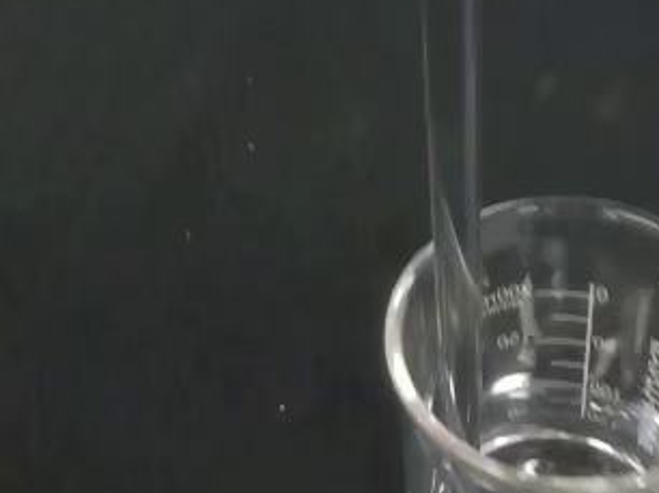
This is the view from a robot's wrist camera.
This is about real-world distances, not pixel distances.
Calculate the distance from point (158,216) to point (229,345).

roughly 5.6 centimeters

I'd like the distance from the camera to point (48,151).

Looks like 42.6 centimeters.

What's the length of the vector from point (474,1) to point (115,289)?

That's roughly 16.5 centimeters.

